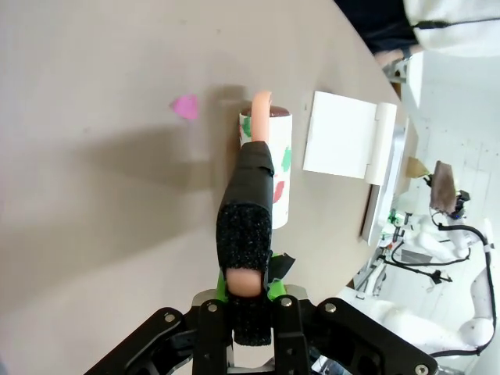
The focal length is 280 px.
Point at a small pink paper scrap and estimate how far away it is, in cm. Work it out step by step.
Position in the image: (184, 105)
Opposite edges: (184, 94), (184, 118)
Span in the image = 118 - 94 = 24 px
Real span: about 1.7 cm
Depth = focal length * real span / span in the image = 280 * 1.7 / 24 = 19.8 cm
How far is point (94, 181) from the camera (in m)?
0.148
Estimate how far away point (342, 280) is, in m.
0.721
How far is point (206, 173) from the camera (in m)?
0.222
